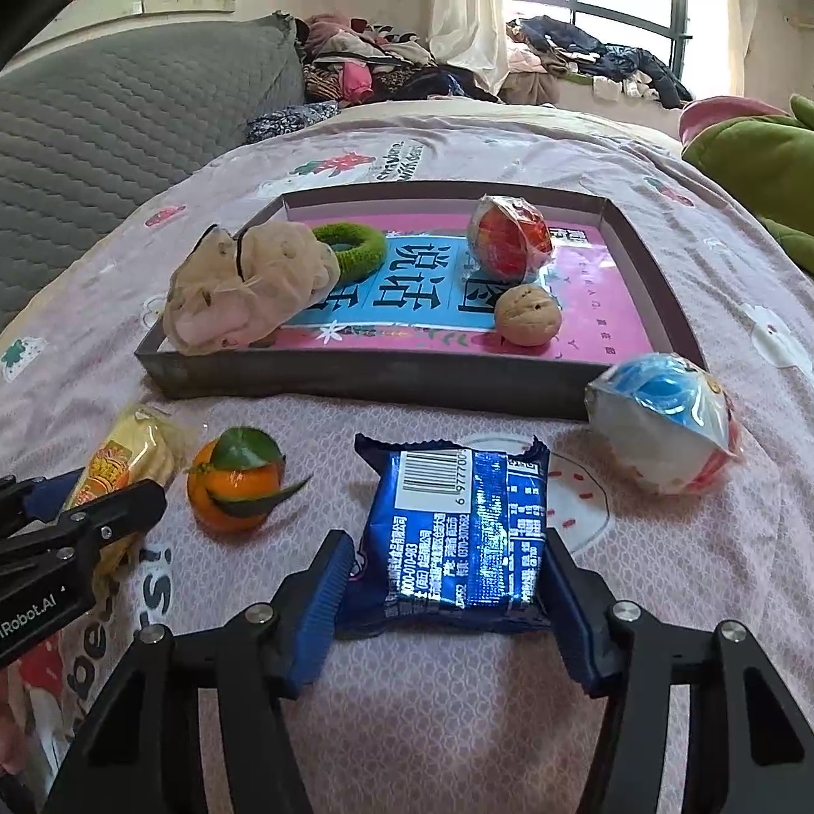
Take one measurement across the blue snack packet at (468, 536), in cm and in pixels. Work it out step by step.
Real size ~ 5.1 cm
Edge pixels: (363, 534), (544, 538)
Size in the image = sqrt((544 - 363)**2 + (538 - 534)**2) = 181 px
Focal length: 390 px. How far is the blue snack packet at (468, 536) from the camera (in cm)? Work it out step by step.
Depth = focal length * real size / size in the image = 390 * 5.1 / 181 = 11.0 cm
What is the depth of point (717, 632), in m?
0.061
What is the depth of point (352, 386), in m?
0.165
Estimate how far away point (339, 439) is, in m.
0.156
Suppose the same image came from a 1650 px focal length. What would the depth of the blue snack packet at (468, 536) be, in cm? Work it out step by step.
Depth = focal length * real size / size in the image = 1650 * 5.1 / 181 = 46.5 cm
